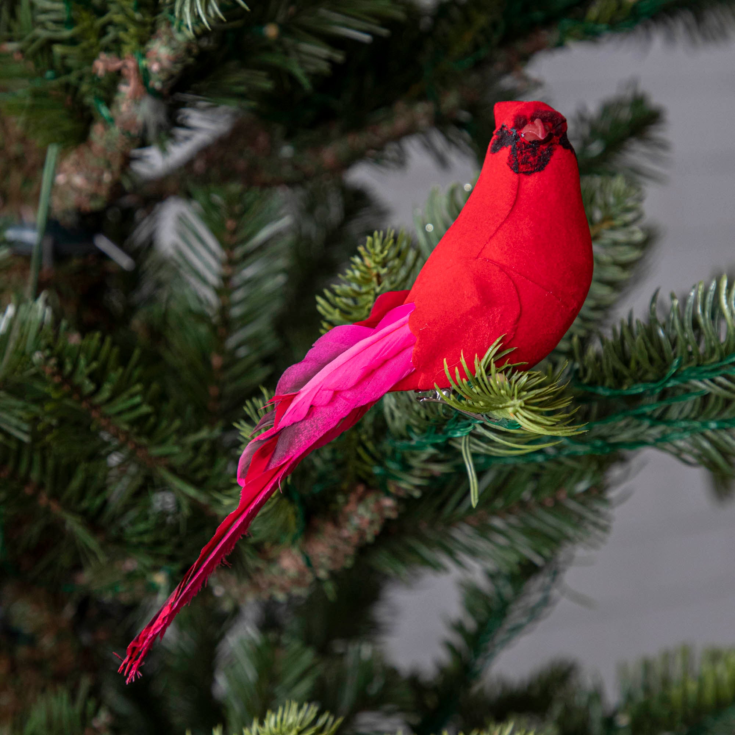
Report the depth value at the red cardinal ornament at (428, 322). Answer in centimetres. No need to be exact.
28 centimetres.

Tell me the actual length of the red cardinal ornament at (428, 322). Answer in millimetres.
185 millimetres.

